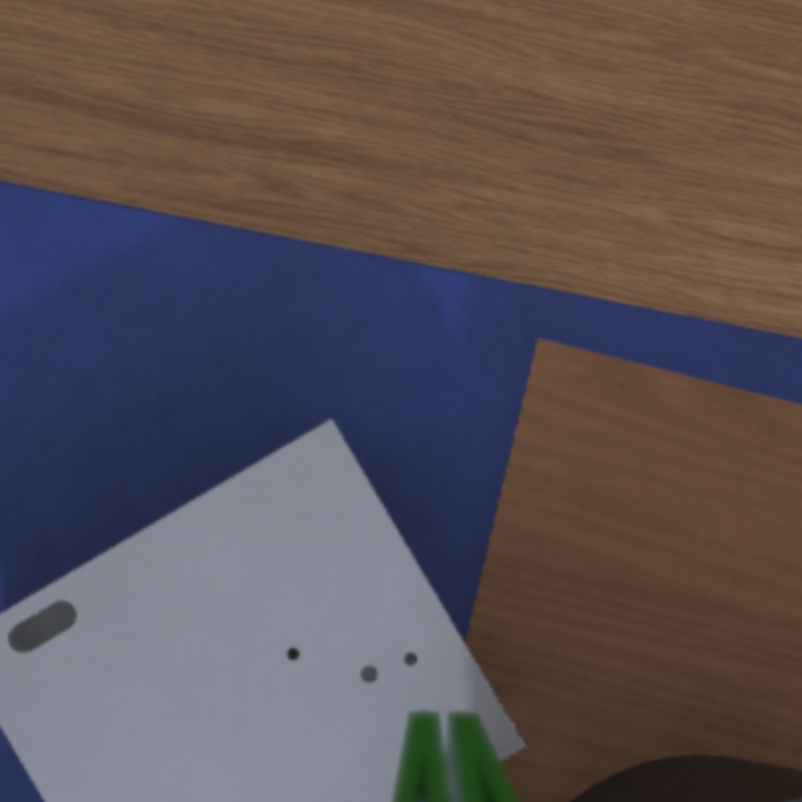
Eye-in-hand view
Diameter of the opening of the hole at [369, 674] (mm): 6
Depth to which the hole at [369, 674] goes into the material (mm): 3
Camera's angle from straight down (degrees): 7
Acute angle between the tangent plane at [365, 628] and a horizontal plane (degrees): 0
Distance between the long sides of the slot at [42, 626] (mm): 11
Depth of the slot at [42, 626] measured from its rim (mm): 11
